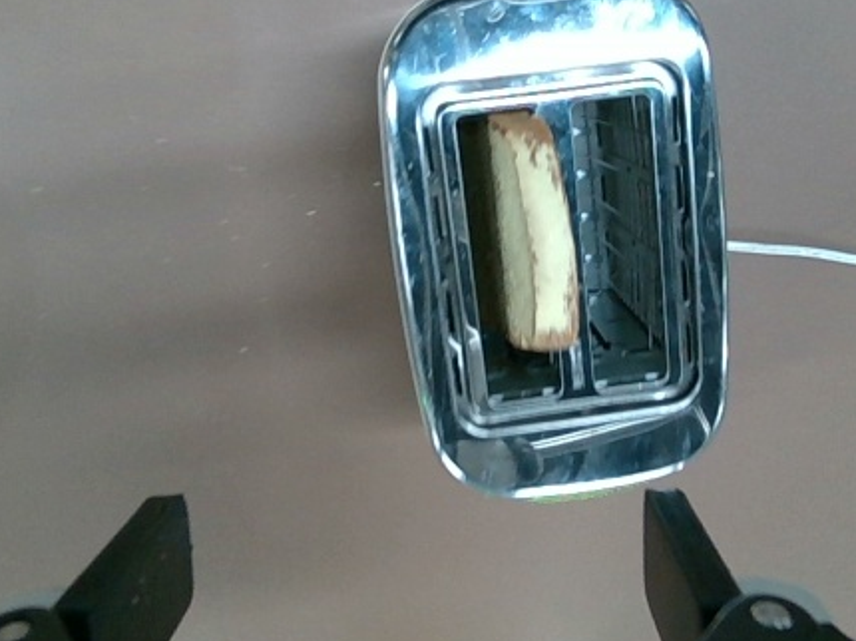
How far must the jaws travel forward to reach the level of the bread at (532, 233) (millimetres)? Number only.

155

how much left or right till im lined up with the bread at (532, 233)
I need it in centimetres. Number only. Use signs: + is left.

-3.8

